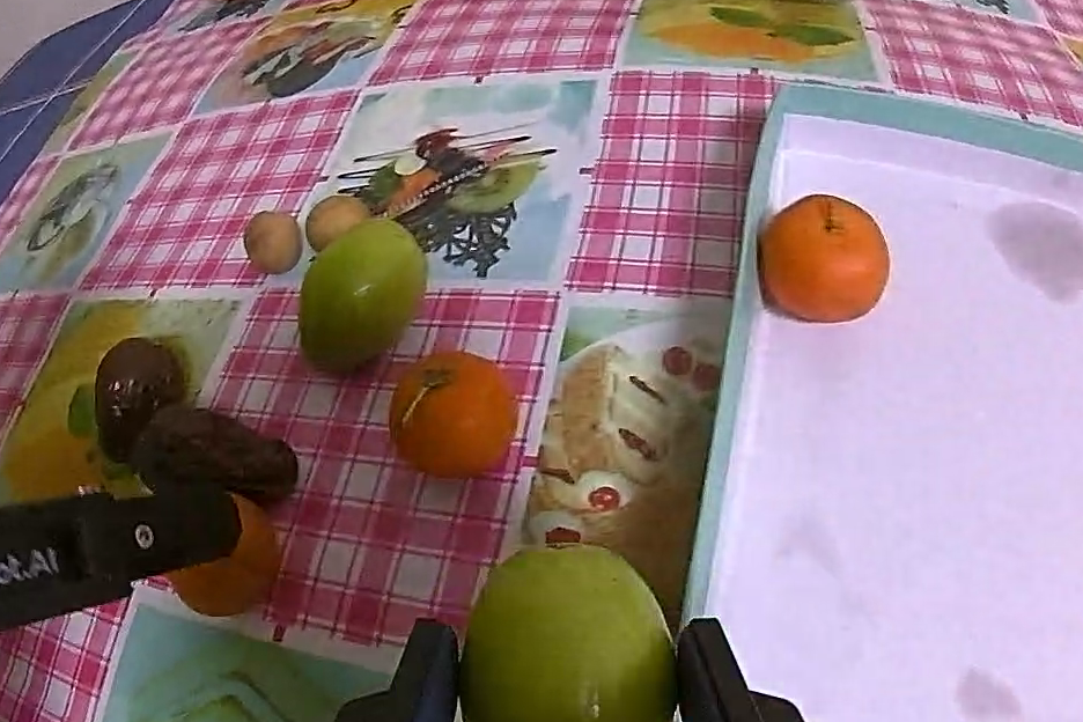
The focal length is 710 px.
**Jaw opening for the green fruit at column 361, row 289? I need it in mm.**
48 mm.

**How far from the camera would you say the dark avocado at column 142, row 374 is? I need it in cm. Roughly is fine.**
21 cm.

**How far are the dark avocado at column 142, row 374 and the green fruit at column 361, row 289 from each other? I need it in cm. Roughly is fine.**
9 cm.

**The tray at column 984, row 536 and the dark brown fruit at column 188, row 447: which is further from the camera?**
The dark brown fruit.

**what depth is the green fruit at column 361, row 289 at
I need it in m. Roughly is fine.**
0.21 m.

